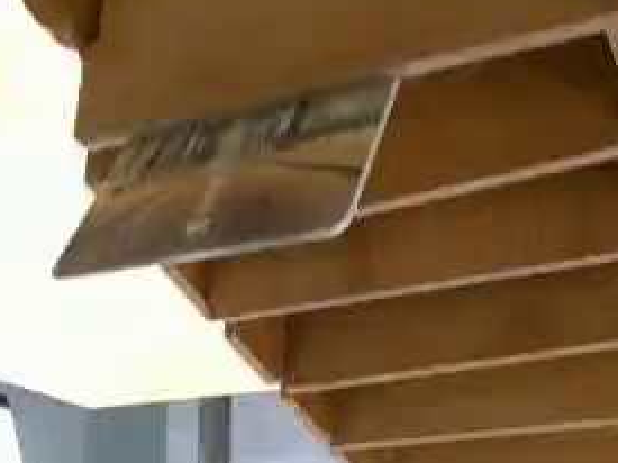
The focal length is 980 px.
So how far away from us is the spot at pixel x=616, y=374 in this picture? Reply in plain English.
From the viewpoint of this photo, the spot at pixel x=616, y=374 is 21.4cm away.
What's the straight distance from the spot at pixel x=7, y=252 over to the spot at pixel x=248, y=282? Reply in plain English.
The segment joining the spot at pixel x=7, y=252 and the spot at pixel x=248, y=282 has a length of 28.6cm.
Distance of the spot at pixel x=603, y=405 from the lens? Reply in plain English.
Measured from the camera, the spot at pixel x=603, y=405 is 21.3cm away.
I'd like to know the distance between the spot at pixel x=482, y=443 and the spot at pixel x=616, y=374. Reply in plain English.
The straight-line distance between the spot at pixel x=482, y=443 and the spot at pixel x=616, y=374 is 5.4cm.
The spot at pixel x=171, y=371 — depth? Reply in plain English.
The spot at pixel x=171, y=371 appears at a camera distance of 64.6cm.
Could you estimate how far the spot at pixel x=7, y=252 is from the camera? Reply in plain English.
Along the camera's viewing axis, the spot at pixel x=7, y=252 is 45.3cm out.
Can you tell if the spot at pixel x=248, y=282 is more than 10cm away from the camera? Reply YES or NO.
YES.
